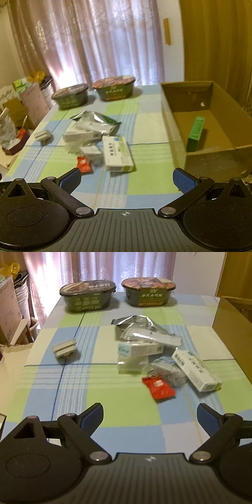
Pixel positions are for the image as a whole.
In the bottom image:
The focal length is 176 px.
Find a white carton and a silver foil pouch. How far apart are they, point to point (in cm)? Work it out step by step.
White carton: at (195, 369), depth ≈ 37.4 cm
Silver foil pouch: at (137, 323), depth ≈ 46.1 cm
Difference across the image ≈ 18.0 cm
Depth difference = 46.1 - 37.4 = 8.7 cm
Straight-line distance = √(difference across the image² + depth difference²) = √(18.0² + 8.7²) = 20.0 cm
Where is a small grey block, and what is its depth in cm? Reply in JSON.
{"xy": [65, 349], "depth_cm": 38.5}
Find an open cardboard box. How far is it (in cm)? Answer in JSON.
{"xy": [248, 345], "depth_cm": 41.2}
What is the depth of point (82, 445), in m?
0.07
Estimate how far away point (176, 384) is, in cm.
38.9
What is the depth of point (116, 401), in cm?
35.2
